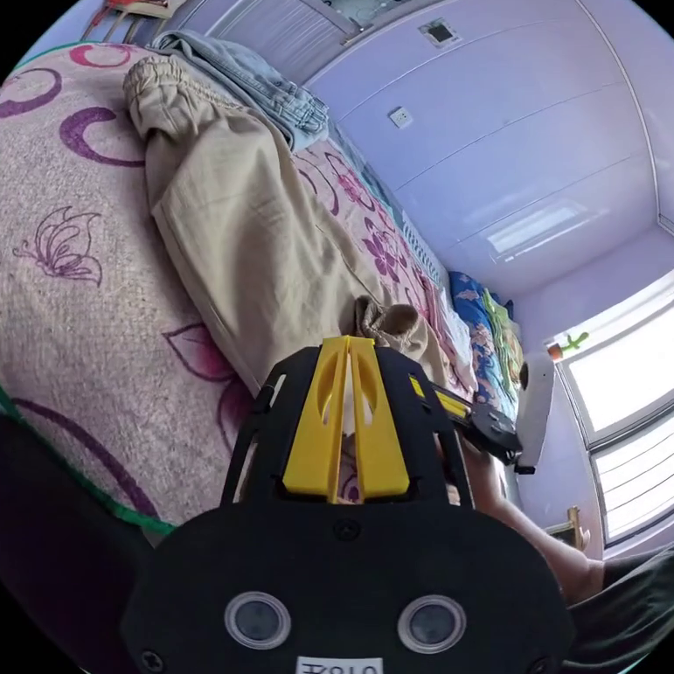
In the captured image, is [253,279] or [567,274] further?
[567,274]

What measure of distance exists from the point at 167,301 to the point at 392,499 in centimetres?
21.6

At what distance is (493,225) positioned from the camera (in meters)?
1.640

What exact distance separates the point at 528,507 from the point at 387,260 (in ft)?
5.955

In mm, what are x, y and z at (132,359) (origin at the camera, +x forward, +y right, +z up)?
(143, -149, -16)

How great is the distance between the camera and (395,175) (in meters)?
1.558

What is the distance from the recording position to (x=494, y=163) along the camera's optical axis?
131.3 centimetres

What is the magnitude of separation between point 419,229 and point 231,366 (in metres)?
1.990

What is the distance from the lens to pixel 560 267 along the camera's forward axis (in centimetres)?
170.4

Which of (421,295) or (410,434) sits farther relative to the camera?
(421,295)

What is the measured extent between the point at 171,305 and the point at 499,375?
145.1 centimetres

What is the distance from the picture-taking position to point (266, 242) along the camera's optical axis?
24.1cm

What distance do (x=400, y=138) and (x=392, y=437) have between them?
1.968 meters

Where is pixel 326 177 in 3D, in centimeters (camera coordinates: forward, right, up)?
(65.0, -3.7, 48.0)

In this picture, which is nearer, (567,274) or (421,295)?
(421,295)

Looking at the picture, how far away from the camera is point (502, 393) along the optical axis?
1090mm

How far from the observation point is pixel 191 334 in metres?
0.192

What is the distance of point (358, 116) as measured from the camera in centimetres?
129.5

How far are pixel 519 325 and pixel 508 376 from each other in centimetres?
102.3

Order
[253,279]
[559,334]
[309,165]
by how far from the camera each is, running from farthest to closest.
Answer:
1. [559,334]
2. [309,165]
3. [253,279]

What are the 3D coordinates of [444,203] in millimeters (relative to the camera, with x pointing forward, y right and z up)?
(1627, 820, 1042)

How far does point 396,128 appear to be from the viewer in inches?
51.66

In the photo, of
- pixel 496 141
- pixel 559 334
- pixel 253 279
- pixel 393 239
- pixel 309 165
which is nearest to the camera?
pixel 253 279
